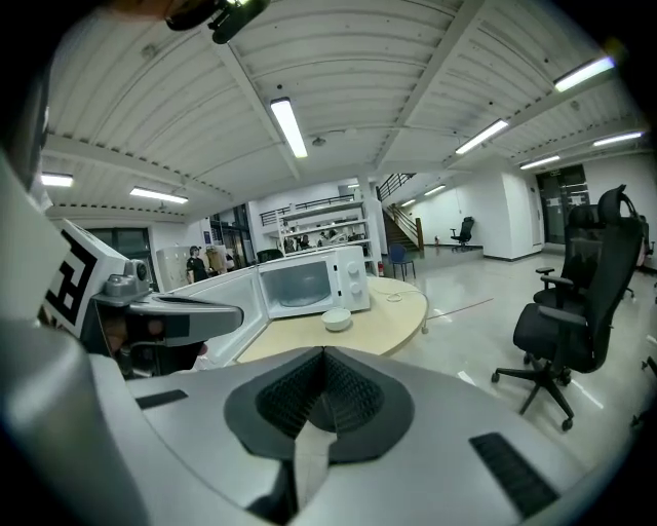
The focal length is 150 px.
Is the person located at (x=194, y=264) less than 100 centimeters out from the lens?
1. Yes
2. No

2. No

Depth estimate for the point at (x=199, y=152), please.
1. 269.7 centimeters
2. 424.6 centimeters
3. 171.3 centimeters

3. 171.3 centimeters

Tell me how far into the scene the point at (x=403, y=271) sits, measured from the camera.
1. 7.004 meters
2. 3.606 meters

2. 3.606 meters

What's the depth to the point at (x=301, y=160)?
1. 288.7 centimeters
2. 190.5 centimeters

1. 288.7 centimeters

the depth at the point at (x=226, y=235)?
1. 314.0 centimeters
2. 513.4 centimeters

2. 513.4 centimeters

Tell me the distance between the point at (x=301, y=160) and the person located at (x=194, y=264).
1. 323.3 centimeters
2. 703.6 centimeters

1. 323.3 centimeters

